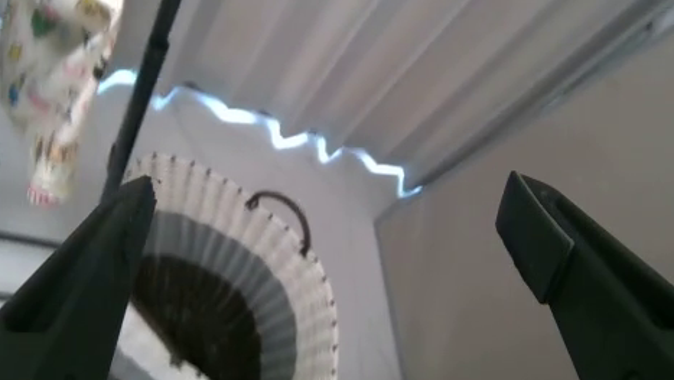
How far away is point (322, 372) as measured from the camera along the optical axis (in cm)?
82.0

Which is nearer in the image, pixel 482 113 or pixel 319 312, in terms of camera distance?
pixel 319 312

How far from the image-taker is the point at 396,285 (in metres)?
1.601

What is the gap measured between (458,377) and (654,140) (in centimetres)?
77.8

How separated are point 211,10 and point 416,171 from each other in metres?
1.014

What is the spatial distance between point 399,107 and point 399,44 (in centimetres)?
26.6

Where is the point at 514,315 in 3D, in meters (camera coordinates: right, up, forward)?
(0.466, -0.333, 1.267)

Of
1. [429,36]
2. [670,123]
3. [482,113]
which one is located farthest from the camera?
[482,113]

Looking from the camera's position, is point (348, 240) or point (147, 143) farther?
point (348, 240)

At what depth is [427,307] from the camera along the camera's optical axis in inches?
58.08

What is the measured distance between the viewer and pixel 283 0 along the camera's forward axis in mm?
1257

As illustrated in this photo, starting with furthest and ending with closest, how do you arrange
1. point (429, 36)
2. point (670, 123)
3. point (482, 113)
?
point (482, 113) > point (429, 36) > point (670, 123)

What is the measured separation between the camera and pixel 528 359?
3.954 feet

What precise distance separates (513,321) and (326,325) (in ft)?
2.096

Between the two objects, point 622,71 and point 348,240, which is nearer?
point 622,71

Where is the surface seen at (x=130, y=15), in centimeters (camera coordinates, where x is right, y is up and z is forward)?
(-55.2, 46.8, 120.4)

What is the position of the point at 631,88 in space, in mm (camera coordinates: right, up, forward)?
(734, 253, 1234)

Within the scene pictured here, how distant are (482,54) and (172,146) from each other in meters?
0.984

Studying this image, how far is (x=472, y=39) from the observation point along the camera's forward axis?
1.412 meters

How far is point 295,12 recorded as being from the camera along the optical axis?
4.209 ft

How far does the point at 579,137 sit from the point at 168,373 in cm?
116.6

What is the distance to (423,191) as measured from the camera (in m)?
1.654

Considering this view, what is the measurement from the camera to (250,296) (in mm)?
1057
